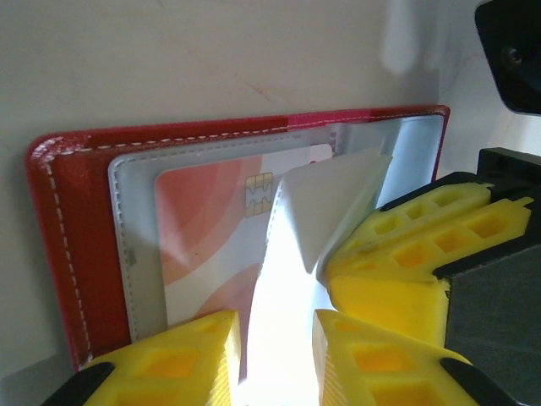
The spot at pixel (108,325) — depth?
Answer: 0.074 m from the camera.
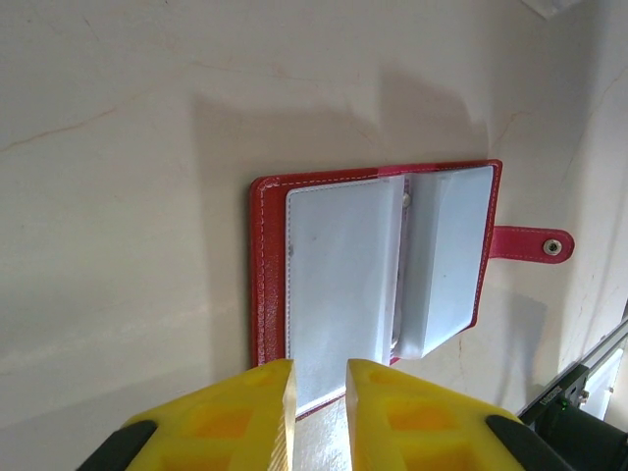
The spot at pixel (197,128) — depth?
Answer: 0.112 m from the camera.
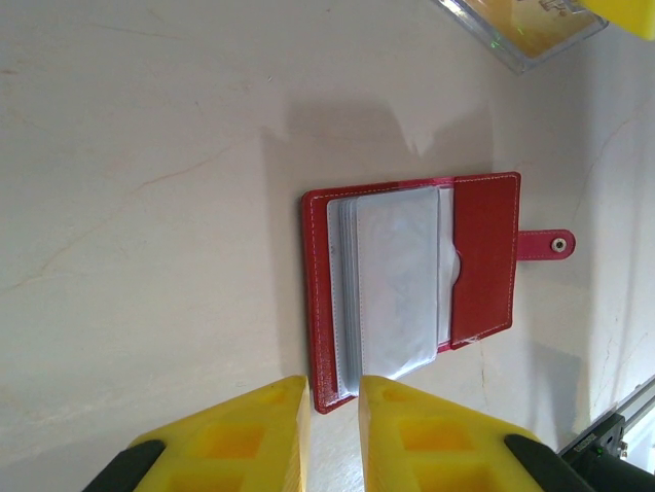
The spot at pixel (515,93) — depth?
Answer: 0.257 m from the camera.
